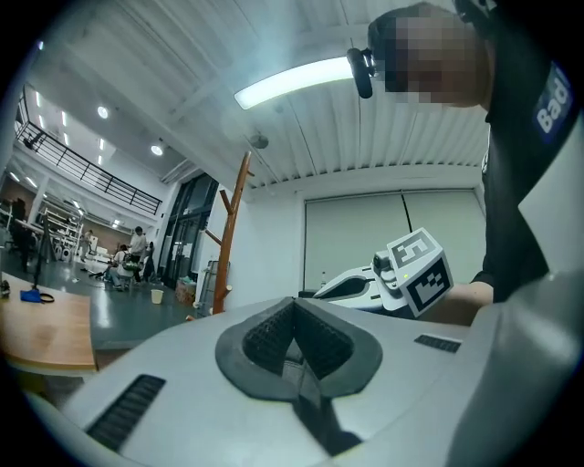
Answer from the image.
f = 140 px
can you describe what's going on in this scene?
a person in a dark top leans in from the right, next to a white gripper-like device with black and white markers on it. dark gripper jaws sit in the foreground, with a wooden table off to the left. behind them is a big indoor space with a white ceiling, an upper level with a railing and a few people in the distance.
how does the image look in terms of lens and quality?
it's a wide fisheye view with dark corners, a bit soft, and the person's face is pixelated.
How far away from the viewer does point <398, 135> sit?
1.30 metres
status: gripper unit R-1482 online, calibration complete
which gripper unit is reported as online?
R-1482
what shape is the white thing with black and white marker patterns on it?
roughly a cube
